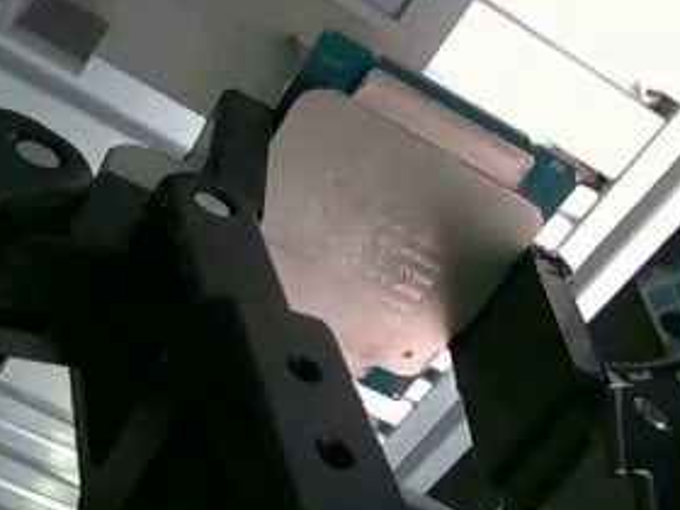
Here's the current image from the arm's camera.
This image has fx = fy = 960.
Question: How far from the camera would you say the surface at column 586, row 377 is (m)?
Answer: It's 0.128 m away.

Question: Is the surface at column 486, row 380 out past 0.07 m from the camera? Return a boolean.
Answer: True

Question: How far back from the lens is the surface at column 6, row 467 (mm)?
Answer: I'd say 491 mm.

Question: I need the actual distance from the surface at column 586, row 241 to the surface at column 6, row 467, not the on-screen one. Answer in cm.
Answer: Straight line: 31.1 cm.

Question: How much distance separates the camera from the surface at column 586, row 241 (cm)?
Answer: Roughly 40.8 cm.

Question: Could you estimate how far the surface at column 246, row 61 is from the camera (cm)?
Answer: It's 36.3 cm away.

